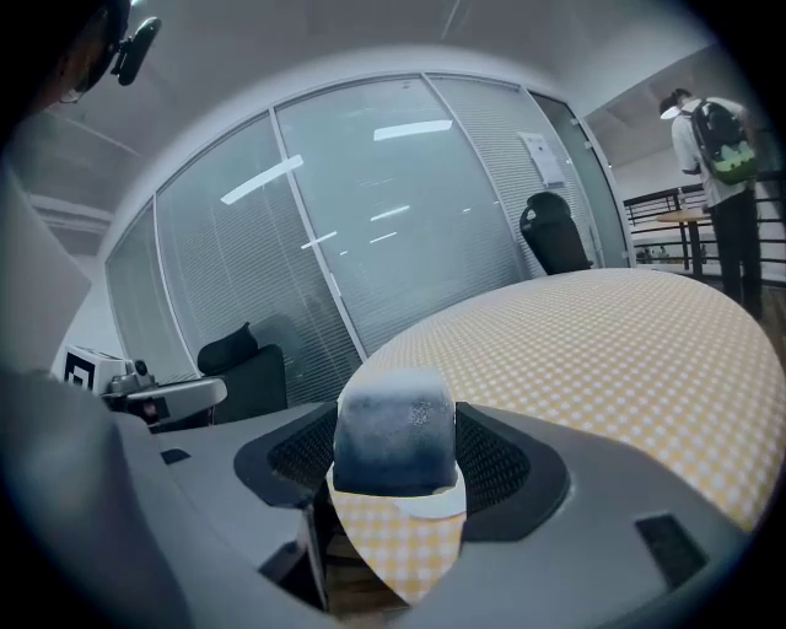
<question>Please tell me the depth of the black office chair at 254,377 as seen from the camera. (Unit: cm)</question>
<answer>The range from the camera to the black office chair at 254,377 is 62.9 centimetres.</answer>
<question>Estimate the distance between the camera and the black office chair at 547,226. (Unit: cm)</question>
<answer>The distance between the lens and the black office chair at 547,226 is 62.4 centimetres.</answer>
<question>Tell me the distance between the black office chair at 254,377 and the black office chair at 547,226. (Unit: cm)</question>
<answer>The segment joining the black office chair at 254,377 and the black office chair at 547,226 has a length of 138.1 centimetres.</answer>
